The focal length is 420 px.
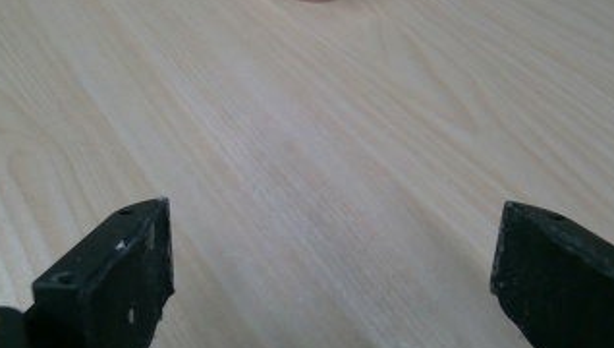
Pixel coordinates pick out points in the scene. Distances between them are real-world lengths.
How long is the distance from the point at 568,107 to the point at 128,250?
0.676 ft

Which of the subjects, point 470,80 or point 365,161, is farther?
point 470,80

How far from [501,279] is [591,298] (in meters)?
0.026

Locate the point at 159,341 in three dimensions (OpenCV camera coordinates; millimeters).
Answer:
(-44, 50, 122)

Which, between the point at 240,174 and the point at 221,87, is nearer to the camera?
the point at 240,174

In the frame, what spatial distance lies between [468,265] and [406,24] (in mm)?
132

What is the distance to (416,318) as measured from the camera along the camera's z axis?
136mm

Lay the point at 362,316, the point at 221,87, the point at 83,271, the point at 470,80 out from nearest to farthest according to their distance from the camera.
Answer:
the point at 83,271 → the point at 362,316 → the point at 221,87 → the point at 470,80

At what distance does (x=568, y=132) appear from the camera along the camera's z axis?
19.2 centimetres

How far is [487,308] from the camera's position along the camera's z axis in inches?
5.55

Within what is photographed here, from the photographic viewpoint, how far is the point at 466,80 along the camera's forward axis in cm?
20.4

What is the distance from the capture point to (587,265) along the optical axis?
0.235ft

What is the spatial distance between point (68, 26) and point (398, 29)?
0.523ft

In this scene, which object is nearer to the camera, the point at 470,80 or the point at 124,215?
the point at 124,215

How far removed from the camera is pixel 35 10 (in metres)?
0.194

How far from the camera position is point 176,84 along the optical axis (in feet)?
0.590

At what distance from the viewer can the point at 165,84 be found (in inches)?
7.04

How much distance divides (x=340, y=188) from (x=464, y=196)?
0.049 m

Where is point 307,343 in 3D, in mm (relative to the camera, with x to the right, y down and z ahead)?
(0, 52, 127)

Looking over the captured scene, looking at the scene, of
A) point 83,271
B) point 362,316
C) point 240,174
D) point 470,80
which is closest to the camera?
point 83,271

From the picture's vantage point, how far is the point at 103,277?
2.47 inches

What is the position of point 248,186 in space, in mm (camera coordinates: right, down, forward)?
(-22, 5, 156)
